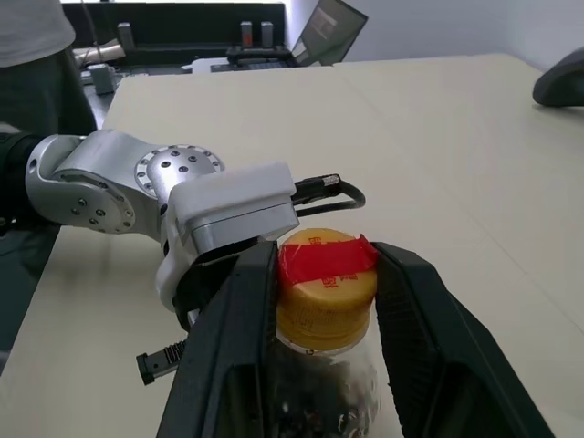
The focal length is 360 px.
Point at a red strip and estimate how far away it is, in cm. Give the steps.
Location: (303, 262)
Opposite edges: (280, 265), (376, 253)
Apparent size = sqrt((376 - 280)**2 + (265 - 253)**2) = 97 px
Physical size ~ 2.5 cm
Distance from the camera = focal length * physical size / apparent size = 360 * 2.5 / 97 = 9.3 cm
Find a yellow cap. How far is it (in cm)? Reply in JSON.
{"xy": [323, 314], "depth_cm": 8.4}
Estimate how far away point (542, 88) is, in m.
0.536
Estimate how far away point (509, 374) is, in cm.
6.0
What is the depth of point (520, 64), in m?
0.744
